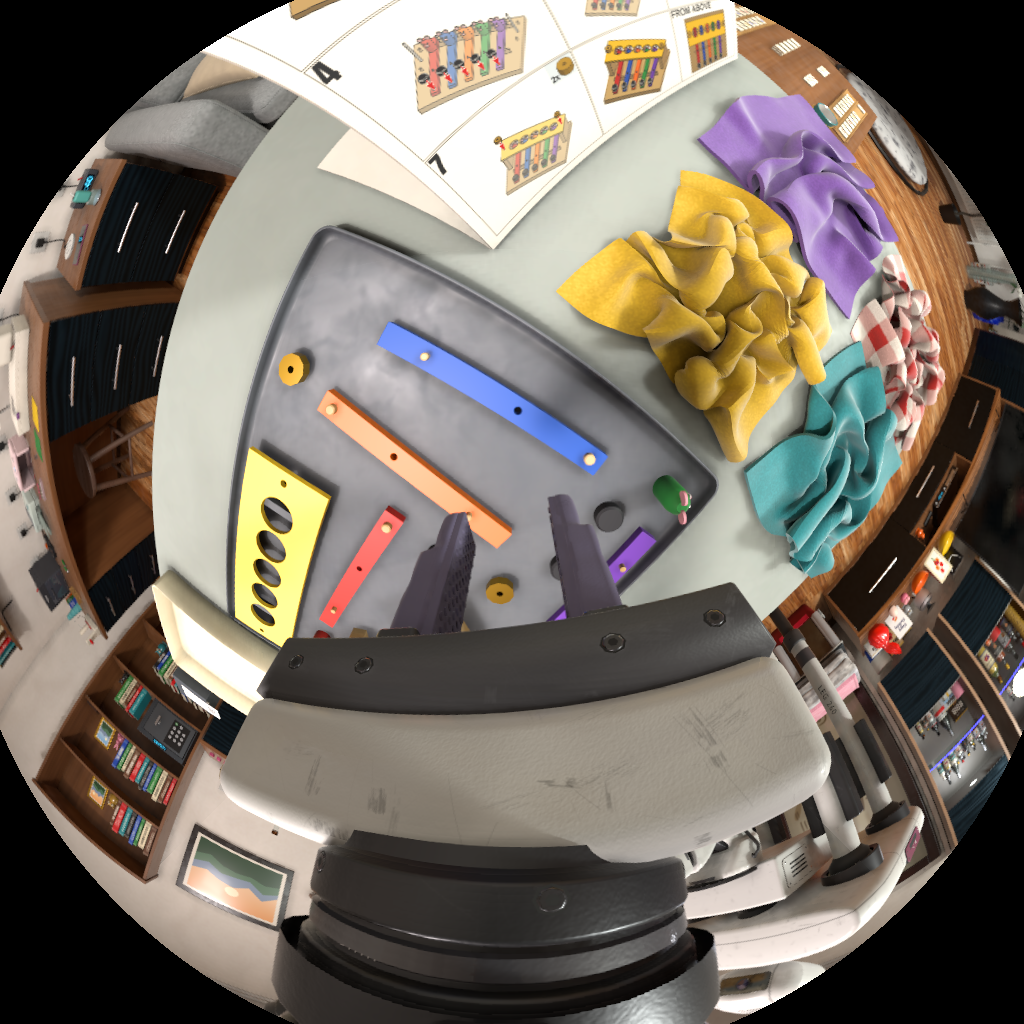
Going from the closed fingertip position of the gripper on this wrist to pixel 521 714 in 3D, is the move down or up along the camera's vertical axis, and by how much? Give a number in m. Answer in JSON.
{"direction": "down", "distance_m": 0.028}

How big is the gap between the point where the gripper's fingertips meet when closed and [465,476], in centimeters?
13.5

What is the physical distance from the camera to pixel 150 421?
0.956m

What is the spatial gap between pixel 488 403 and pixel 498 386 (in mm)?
15

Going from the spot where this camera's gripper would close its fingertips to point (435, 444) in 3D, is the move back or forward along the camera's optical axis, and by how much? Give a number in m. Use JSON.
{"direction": "forward", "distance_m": 0.112}

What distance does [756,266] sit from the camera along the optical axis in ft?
0.514

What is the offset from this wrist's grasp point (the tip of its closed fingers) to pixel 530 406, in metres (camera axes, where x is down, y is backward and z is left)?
(-0.083, -0.088, -0.014)

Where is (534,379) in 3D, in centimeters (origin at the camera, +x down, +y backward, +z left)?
(-10.0, -24.0, -1.7)

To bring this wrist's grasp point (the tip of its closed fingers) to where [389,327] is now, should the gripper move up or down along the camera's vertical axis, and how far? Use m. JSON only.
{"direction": "up", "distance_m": 0.141}

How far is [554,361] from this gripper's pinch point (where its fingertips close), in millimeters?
146

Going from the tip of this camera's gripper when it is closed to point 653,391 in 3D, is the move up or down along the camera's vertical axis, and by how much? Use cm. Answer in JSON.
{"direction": "up", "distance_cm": 10.3}

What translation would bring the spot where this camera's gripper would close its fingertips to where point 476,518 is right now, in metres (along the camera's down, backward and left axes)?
(0.001, -0.132, 0.030)

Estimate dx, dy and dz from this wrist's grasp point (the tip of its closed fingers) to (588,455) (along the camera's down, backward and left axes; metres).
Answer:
(-0.049, -0.099, -0.060)

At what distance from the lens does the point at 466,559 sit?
0.442 ft

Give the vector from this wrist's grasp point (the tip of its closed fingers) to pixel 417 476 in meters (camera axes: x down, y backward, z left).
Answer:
(-0.034, -0.114, 0.077)

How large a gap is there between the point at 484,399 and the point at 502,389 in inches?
0.60

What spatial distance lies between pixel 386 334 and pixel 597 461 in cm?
19.1

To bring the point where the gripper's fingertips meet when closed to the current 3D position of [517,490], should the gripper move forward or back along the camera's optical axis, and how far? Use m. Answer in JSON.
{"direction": "forward", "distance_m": 0.131}

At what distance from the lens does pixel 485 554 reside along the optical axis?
12.39 inches

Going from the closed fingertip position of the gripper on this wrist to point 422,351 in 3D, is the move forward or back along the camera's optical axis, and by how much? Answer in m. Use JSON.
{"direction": "forward", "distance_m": 0.067}
